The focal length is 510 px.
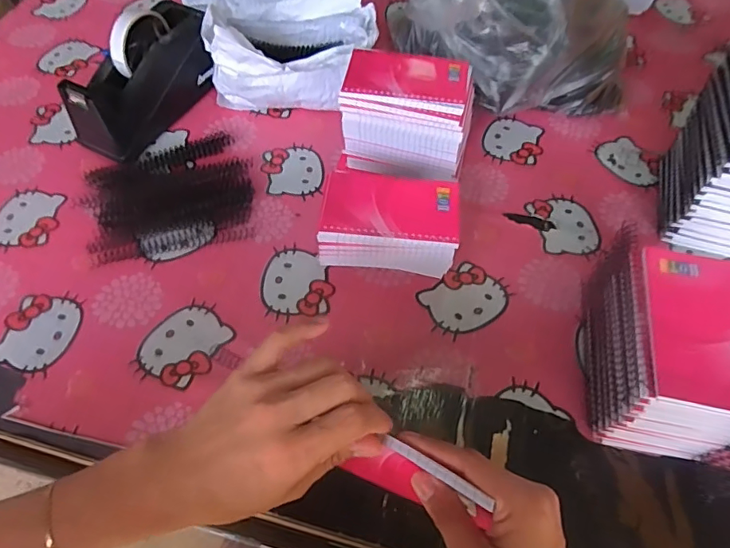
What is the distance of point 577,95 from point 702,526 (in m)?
0.493

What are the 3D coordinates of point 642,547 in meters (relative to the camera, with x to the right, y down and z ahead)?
(0.215, 0.212, 0.395)

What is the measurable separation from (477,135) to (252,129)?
0.959ft

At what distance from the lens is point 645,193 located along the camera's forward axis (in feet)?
1.981

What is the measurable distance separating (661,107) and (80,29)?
876mm

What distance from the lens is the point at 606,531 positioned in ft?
1.312

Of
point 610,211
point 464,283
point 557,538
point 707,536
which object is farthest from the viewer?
point 610,211

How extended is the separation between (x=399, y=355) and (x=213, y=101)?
43.8 centimetres

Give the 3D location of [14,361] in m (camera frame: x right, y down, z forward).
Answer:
(-0.327, 0.082, 0.476)

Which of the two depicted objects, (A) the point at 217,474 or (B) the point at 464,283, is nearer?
(A) the point at 217,474

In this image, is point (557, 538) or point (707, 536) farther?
point (707, 536)

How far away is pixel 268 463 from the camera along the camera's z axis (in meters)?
0.273

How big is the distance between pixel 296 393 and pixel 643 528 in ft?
1.027

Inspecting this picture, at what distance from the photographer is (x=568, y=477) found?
1.394 ft

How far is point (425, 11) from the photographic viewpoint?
0.634m

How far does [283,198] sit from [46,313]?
0.270 meters

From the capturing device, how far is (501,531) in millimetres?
275

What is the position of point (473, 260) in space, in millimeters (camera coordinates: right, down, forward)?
(116, -14, 543)

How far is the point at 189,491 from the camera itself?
11.26 inches

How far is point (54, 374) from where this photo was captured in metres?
0.472

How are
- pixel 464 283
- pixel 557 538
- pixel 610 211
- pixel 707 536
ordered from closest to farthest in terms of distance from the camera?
pixel 557 538 < pixel 707 536 < pixel 464 283 < pixel 610 211

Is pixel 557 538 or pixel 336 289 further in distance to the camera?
pixel 336 289

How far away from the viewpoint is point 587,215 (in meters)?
0.582
